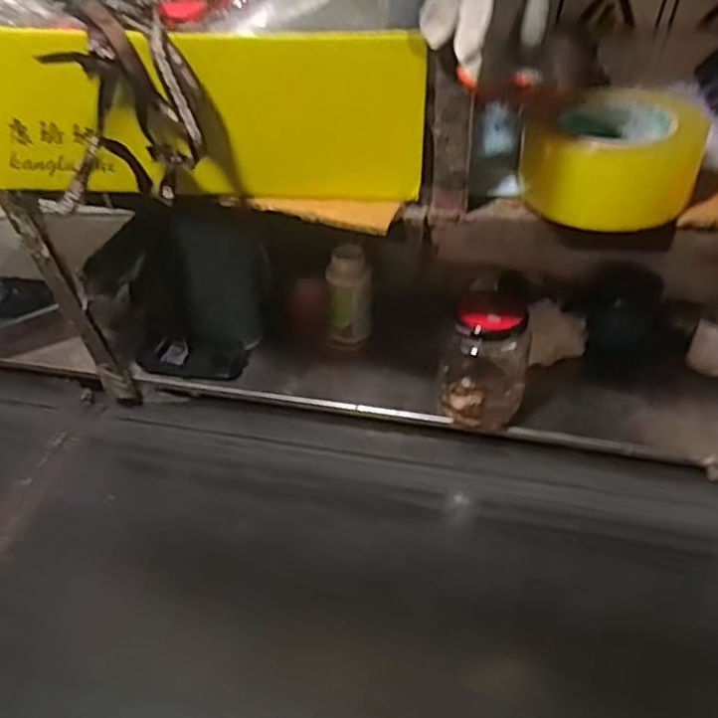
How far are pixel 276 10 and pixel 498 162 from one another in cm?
20.6

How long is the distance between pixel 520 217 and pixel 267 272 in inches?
13.44

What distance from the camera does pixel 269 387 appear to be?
0.765 meters

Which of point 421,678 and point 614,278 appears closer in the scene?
point 421,678

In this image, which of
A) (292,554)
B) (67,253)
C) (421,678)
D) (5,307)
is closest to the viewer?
(421,678)

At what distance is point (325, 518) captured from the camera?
26.85 inches

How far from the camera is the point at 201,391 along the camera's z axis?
0.765m

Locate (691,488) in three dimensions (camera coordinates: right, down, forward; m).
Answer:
(0.308, 0.120, 0.668)

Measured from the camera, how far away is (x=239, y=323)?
81.5 cm

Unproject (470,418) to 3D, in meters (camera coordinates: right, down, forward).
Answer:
(0.109, 0.058, 0.705)

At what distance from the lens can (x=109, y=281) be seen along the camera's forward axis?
74.0 centimetres

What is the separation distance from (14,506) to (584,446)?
543 millimetres

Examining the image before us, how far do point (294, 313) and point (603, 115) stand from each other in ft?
1.333

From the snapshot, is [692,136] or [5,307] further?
[5,307]

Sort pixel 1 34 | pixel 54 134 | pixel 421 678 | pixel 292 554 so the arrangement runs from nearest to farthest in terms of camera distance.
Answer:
pixel 1 34
pixel 54 134
pixel 421 678
pixel 292 554

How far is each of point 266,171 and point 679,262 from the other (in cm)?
46.4

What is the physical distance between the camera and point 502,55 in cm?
40.7

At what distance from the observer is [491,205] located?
20.77 inches

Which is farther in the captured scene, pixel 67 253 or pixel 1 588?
pixel 67 253

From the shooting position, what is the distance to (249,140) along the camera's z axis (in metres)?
0.536

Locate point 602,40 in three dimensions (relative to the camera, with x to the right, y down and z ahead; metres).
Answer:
(0.217, -0.284, 0.644)

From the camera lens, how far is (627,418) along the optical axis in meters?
0.724

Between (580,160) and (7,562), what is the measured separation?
0.568 meters
